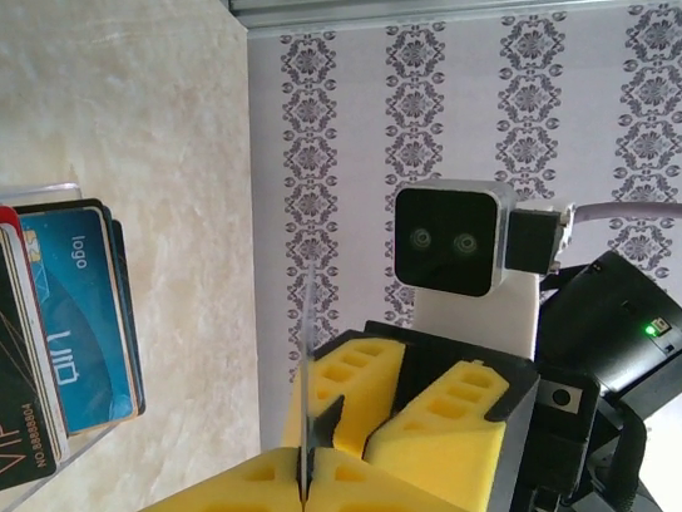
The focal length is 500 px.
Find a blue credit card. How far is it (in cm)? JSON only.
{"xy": [67, 241], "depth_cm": 17.4}
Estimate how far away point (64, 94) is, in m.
0.271
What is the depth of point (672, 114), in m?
0.561
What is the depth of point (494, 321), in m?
0.201
